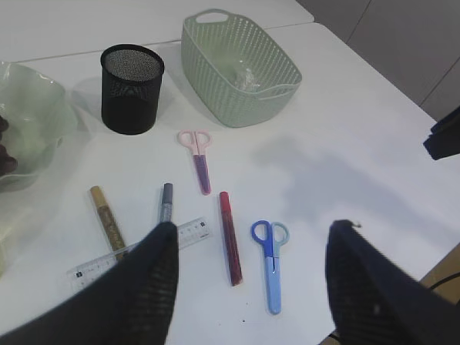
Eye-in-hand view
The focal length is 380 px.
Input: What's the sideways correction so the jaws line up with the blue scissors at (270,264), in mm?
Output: 25 mm to the right
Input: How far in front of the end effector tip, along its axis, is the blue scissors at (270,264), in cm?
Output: 29.3 cm
